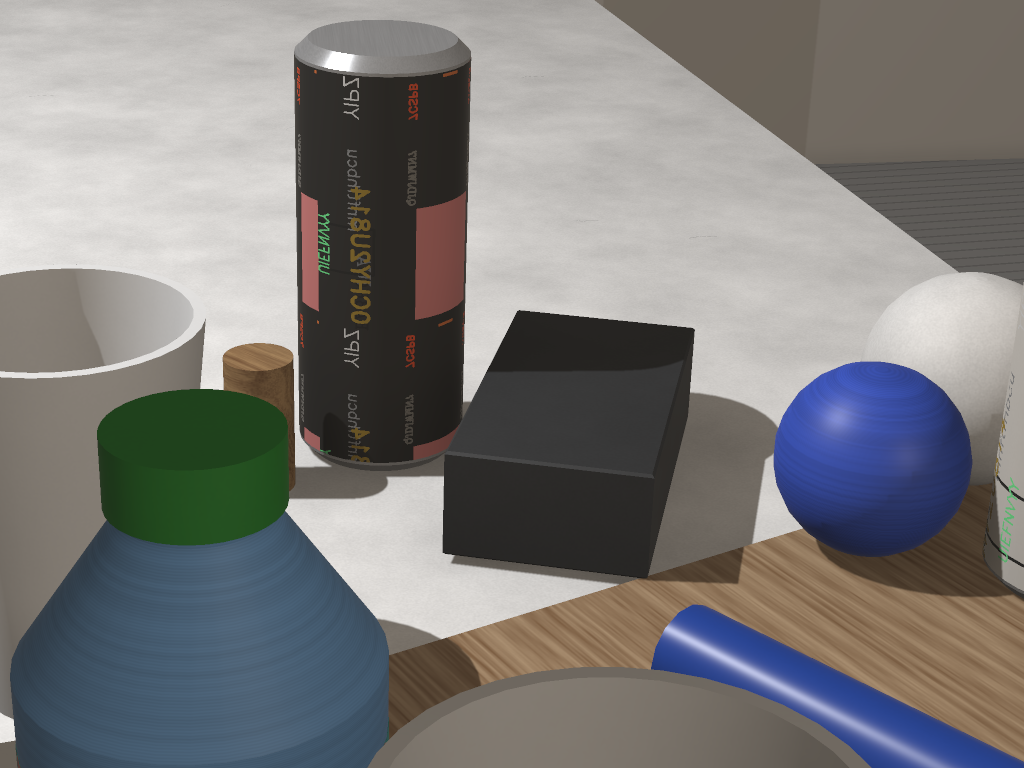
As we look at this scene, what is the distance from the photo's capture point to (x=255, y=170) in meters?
0.875

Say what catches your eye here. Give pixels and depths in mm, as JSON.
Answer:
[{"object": "bottle", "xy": [200, 611], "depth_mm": 294}, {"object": "can", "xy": [381, 240], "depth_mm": 564}]

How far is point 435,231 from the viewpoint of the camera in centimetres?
56.9

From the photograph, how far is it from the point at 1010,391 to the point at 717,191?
1.181ft

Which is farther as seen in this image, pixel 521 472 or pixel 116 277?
pixel 521 472

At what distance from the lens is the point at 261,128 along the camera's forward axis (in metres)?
0.936

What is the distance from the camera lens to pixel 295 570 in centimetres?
30.4

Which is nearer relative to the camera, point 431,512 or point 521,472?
point 521,472

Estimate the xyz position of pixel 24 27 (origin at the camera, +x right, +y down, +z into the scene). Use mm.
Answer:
(-285, -208, 1105)

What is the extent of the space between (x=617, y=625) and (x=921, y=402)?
4.17 inches

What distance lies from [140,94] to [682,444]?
1.541ft

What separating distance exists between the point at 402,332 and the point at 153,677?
0.960 feet

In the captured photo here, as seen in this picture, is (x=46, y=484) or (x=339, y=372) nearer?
(x=46, y=484)

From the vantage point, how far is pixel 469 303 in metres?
0.733

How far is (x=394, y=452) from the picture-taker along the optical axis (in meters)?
0.593

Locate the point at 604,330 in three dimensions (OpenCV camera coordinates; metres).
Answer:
(0.030, -0.018, 0.618)

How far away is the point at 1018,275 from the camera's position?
11.459 ft

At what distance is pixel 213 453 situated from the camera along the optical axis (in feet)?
0.960
